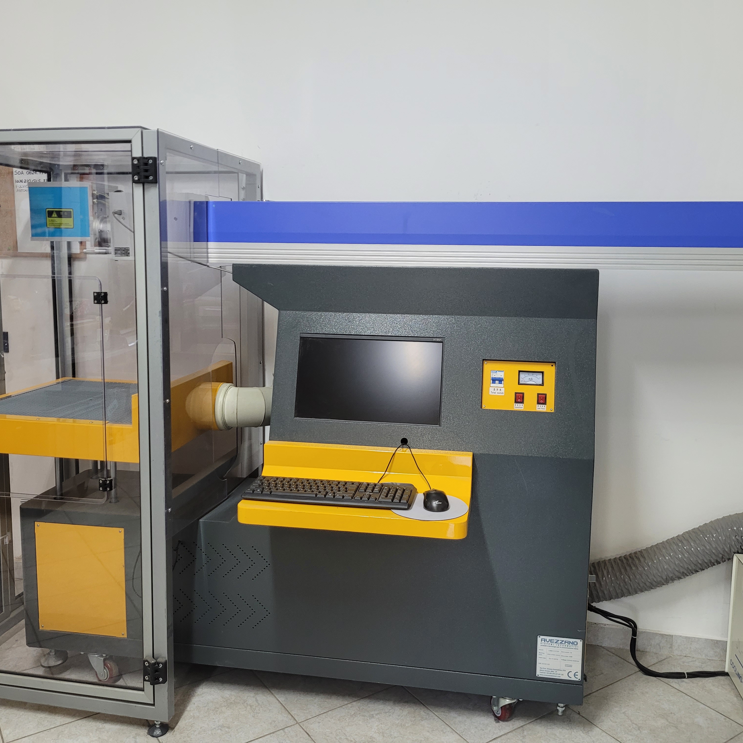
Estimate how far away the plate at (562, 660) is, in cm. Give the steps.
Opposite edges: (536, 658), (582, 658)
Real span ≈ 12.6 cm
Apparent span = 582 − 536 = 46 px
Focal length ≈ 740 px
Distance = focal length × real span / apparent span = 740 × 12.6 / 46 = 202.7 cm
